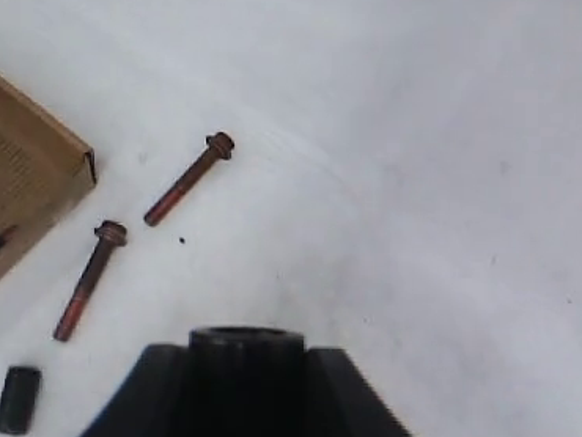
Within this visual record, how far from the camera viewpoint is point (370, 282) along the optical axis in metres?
0.459

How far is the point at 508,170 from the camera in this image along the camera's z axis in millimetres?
497

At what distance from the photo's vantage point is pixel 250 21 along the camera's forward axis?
52.8cm

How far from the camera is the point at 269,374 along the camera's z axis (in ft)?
0.357

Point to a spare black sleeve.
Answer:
[18,398]

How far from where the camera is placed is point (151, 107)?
49.3 cm

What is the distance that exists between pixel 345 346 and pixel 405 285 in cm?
5.2

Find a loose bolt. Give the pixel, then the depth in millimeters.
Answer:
(191, 179), 465 millimeters

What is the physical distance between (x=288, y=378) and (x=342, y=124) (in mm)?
400

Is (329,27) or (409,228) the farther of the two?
(329,27)

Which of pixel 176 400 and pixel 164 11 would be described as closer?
pixel 176 400

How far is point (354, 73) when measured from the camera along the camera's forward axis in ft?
1.698

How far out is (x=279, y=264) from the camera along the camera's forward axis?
1.503 ft

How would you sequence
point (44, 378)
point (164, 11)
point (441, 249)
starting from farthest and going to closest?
point (164, 11) → point (441, 249) → point (44, 378)

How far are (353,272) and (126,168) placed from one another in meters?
0.152

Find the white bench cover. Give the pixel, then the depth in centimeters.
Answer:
(488, 165), 49.8 centimeters

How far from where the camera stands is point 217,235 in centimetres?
46.2

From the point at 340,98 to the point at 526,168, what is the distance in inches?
4.89

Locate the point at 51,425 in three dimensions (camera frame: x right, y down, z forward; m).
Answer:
(-0.127, 0.110, 0.409)

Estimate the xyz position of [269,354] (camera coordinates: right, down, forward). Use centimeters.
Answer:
(-0.3, 1.9, 10.9)
